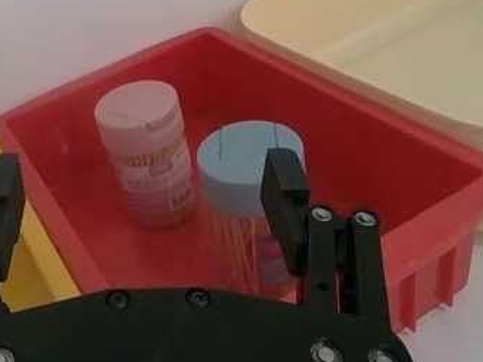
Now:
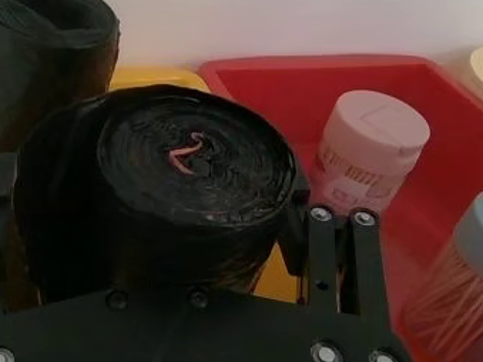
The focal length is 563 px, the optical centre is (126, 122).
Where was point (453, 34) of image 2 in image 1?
[210, 0]
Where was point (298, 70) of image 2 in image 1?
[75, 89]
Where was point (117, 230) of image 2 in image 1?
out of view
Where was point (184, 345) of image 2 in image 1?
on the gripper
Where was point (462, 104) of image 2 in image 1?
[238, 57]
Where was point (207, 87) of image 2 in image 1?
out of view
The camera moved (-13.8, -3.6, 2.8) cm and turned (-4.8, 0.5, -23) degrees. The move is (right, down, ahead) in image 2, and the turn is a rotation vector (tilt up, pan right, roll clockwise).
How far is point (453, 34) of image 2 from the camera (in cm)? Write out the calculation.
Same point in image 1: (210, 0)
Lens distortion: small
Without the rotation = (210, 0) rotated by (4.8, -0.5, 23) degrees = (258, -6)
Disparity in x = 258 - 453 = -195 px
Pixels from centre = 258 - 126 = 132 px
Depth = (focal length * move right - pixels from centre * move ahead) / disparity = (563 * (-13.8) - 132 * 2.8) / (-195) = (-7769.4 - 369.6) / (-195) = -8139 / (-195) = 41.7 cm
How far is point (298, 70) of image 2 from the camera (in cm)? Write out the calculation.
Same point in image 1: (75, 89)
Lens distortion: small
Without the rotation = (75, 89) rotated by (4.8, -0.5, 23) degrees = (96, 24)
Disparity in x = 96 - 298 = -202 px
Pixels from centre = 96 - 126 = -30 px
Depth = (focal length * move right - pixels from centre * move ahead) / disparity = (563 * (-13.8) - (-30) * 2.8) / (-202) = (-7769.4 - (-84)) / (-202) = -7685.4 / (-202) = 38.0 cm
